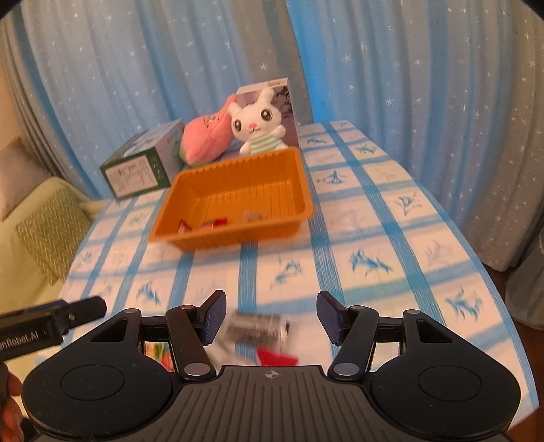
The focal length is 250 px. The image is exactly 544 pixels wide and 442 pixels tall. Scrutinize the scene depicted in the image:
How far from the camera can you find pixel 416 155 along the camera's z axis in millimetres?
753

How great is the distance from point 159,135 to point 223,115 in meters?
0.200

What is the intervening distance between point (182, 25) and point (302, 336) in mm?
966

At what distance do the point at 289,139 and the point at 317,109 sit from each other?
0.257 metres

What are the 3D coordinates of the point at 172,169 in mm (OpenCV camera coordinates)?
(-277, -186, 663)

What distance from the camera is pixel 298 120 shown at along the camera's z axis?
0.795 m

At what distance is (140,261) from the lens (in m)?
0.452

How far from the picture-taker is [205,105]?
838 millimetres

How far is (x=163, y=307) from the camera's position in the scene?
36.2cm

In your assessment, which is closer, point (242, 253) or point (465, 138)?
point (242, 253)

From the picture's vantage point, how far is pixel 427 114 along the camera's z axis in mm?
639

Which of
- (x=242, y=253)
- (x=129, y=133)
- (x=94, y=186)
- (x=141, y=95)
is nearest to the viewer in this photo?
(x=242, y=253)

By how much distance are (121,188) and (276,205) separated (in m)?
0.479

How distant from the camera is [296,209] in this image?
1.482 ft

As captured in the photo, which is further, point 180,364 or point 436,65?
point 436,65

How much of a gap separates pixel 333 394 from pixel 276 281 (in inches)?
12.39

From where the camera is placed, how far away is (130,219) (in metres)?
0.575

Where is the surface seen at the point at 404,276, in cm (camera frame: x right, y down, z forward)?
(18.3, 5.6, 31.5)

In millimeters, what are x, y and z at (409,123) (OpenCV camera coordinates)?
(461, -374, 702)

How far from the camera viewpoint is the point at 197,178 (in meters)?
0.530

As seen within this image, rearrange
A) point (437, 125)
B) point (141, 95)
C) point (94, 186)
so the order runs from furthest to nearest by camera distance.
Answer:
point (94, 186) → point (141, 95) → point (437, 125)

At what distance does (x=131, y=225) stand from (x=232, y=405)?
60.9cm

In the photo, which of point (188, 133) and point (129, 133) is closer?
point (188, 133)
